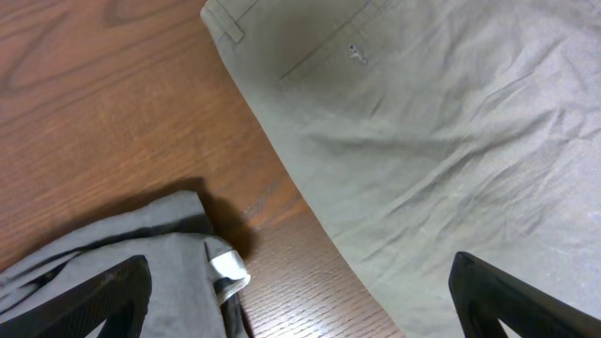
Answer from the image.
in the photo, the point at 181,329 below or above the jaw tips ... below
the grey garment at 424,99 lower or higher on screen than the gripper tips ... higher
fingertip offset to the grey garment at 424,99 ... right: 10.4 cm, up: 1.9 cm and forward: 18.1 cm
